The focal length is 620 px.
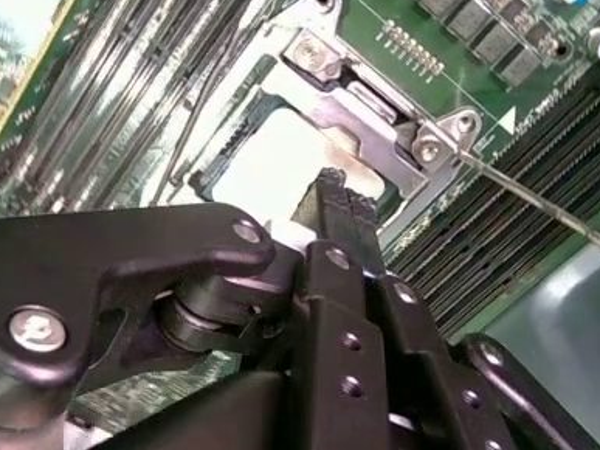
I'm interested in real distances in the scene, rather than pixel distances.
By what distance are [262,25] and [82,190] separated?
78mm

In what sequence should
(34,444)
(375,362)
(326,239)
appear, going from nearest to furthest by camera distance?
(34,444) → (375,362) → (326,239)

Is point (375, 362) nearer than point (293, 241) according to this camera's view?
Yes

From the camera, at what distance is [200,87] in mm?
184

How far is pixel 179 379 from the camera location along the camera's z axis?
0.790 ft

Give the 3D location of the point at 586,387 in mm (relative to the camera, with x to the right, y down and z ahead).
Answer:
(85, 48, 181)

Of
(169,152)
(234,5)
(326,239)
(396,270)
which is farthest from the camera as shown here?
(396,270)

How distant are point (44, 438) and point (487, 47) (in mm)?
151

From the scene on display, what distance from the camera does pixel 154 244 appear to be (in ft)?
0.315

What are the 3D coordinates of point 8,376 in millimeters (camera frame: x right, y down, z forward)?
(-31, 16, 63)

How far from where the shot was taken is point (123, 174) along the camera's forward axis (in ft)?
0.645

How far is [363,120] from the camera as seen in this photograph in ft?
0.597

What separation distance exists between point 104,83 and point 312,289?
11.1cm

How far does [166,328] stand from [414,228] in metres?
0.119

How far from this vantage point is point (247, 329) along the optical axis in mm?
109

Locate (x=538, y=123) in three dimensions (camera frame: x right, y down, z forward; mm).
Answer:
(72, -30, 189)

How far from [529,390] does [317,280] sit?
4.4cm

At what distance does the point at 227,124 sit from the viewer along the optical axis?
18.8cm

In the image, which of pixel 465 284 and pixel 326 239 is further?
pixel 465 284

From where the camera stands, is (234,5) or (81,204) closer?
(234,5)

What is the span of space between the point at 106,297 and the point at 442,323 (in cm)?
16.1

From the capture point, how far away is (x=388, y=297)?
11.9cm

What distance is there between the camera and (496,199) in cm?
20.1
